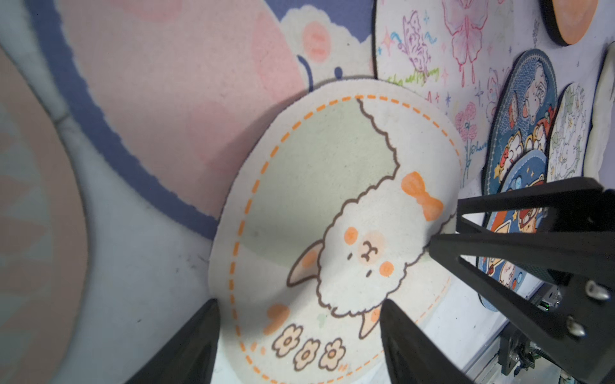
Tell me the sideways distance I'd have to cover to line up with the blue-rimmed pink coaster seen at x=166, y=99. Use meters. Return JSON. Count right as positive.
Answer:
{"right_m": -0.048}
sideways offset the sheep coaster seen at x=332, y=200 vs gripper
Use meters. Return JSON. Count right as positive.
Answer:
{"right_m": 0.015}
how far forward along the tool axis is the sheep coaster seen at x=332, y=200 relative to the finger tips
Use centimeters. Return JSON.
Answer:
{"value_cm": 3.4}
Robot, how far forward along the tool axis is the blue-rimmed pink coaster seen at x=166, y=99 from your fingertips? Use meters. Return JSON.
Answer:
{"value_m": 0.017}
